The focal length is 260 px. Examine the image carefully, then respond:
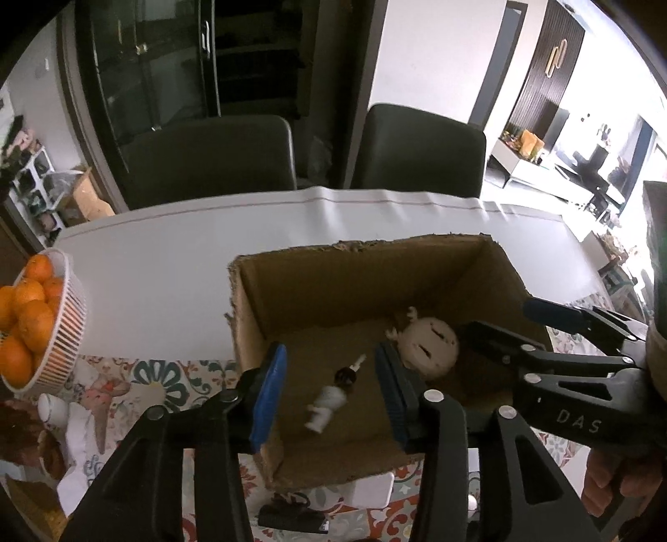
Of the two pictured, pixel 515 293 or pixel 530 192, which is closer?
pixel 515 293

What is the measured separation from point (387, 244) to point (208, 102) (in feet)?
4.211

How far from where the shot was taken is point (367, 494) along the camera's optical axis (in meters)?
0.185

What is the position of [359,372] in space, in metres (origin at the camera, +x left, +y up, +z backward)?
(-0.033, -0.100, -0.273)

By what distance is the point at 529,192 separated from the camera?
2.032 meters

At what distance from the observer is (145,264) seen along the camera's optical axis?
0.327m

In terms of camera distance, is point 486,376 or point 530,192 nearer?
point 486,376

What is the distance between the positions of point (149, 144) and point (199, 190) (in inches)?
6.35

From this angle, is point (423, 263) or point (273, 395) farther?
point (423, 263)

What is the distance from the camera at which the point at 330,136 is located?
1334 mm

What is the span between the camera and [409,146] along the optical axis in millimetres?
564

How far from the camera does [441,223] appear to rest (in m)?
0.438

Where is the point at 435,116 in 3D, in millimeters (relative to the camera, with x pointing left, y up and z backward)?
(-275, 438, -527)

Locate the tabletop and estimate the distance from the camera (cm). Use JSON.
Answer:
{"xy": [166, 291], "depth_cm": 30.9}

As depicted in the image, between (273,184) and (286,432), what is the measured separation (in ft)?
1.359

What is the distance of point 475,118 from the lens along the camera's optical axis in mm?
2201

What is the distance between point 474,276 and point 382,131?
472mm

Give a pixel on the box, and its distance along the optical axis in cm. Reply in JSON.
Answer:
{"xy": [366, 299], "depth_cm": 26.1}

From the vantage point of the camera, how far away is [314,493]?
0.664 ft
